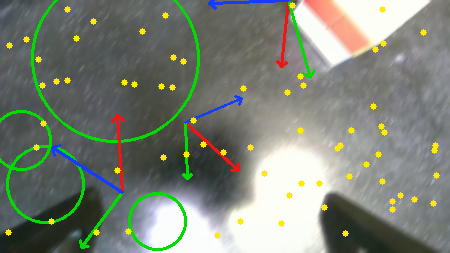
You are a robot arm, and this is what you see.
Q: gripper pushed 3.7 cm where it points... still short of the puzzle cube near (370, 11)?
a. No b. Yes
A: b.
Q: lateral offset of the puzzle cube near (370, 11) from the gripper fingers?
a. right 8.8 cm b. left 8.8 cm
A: a.
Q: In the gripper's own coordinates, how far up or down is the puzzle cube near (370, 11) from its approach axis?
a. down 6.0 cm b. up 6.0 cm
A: b.
